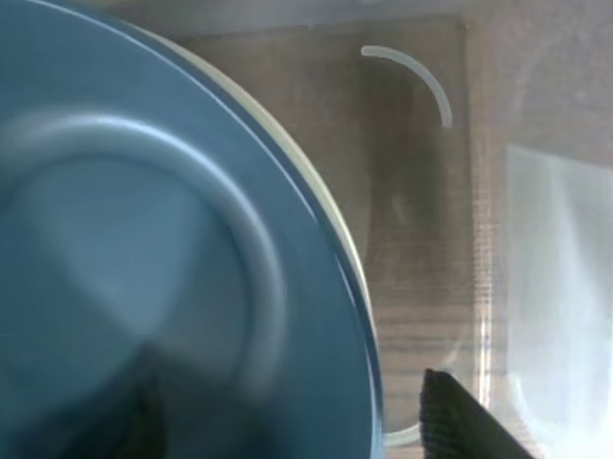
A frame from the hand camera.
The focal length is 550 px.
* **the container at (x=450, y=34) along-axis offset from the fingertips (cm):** 11
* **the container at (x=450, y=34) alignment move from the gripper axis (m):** right 0.05, up 0.05
